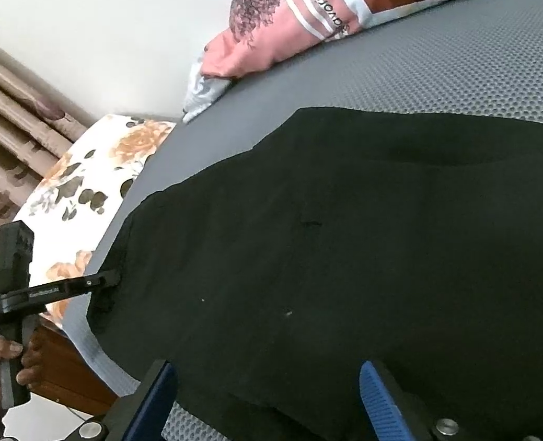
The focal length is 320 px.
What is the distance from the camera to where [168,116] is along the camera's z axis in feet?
3.115

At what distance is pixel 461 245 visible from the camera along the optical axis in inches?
4.81

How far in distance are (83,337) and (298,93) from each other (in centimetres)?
43.9

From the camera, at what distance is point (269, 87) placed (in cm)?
47.9

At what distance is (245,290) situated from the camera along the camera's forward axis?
19.0cm

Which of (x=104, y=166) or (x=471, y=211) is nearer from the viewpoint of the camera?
(x=471, y=211)

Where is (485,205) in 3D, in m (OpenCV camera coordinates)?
(0.098, -0.011, 0.125)

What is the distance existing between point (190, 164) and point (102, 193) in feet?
1.123

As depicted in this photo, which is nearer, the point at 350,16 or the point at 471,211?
the point at 471,211

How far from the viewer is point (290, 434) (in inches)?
4.82

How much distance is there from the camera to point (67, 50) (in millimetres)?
768

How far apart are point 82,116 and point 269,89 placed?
0.930 m

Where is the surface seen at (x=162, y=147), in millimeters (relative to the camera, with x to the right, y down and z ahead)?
(-251, -177, 715)

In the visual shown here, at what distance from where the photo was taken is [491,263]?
0.356 ft

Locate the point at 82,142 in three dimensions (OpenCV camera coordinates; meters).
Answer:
(-0.557, -0.255, 0.829)

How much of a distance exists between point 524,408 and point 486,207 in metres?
0.088

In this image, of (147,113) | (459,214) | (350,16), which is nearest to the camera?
(459,214)

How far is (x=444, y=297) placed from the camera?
0.115m

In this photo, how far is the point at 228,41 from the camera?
0.551 meters

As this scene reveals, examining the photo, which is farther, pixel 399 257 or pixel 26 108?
pixel 26 108

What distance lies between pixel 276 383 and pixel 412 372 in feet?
0.216

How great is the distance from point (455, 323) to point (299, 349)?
0.073 m

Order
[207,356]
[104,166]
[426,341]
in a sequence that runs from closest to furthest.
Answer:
1. [426,341]
2. [207,356]
3. [104,166]
